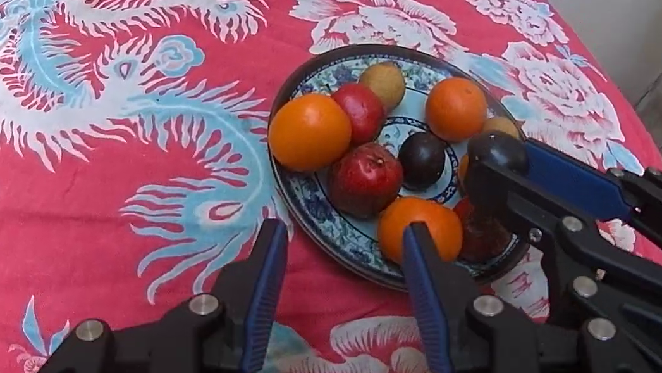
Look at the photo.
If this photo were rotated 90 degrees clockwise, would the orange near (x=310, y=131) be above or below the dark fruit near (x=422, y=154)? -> above
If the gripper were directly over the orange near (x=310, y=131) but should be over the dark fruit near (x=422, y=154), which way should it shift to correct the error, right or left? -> right
